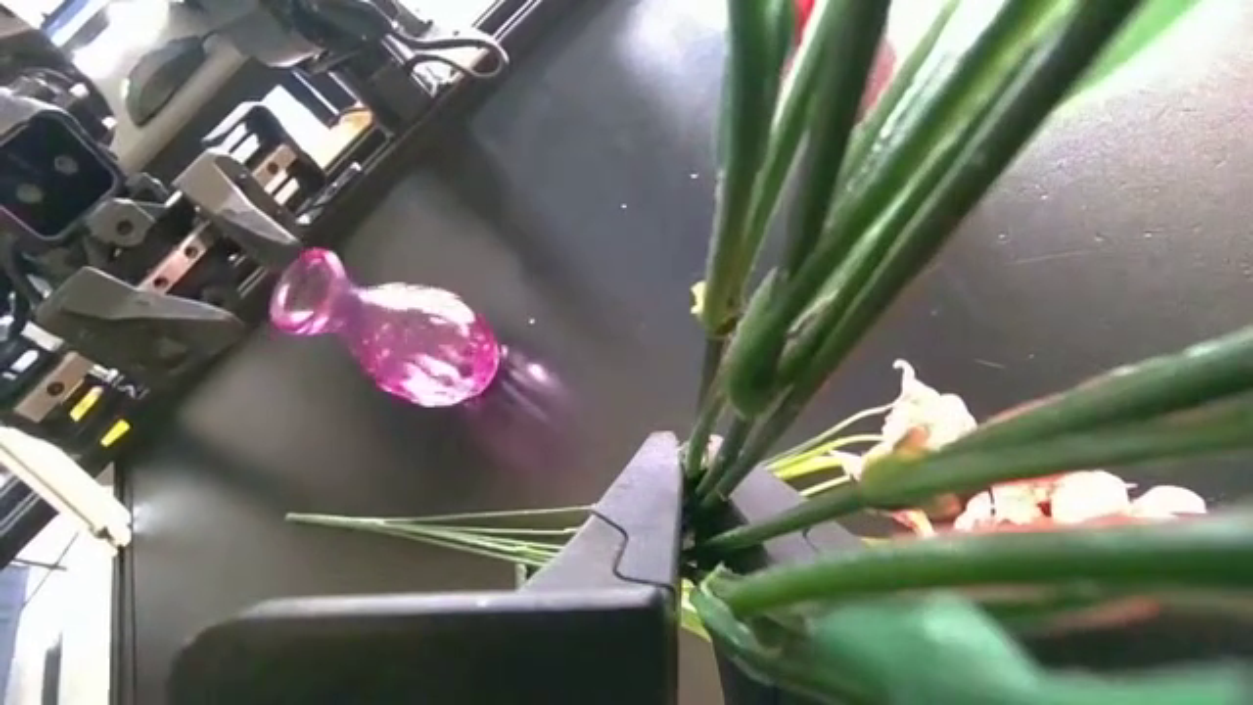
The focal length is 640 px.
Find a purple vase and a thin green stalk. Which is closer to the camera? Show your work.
Purple vase: pixel (419, 339), depth ≈ 30.7 cm
Thin green stalk: pixel (964, 566), depth ≈ 5.7 cm
Comparison: 5.7 < 30.7
Answer: thin green stalk
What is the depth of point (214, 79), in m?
0.72
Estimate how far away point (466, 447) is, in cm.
33.4
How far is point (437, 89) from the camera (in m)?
0.51
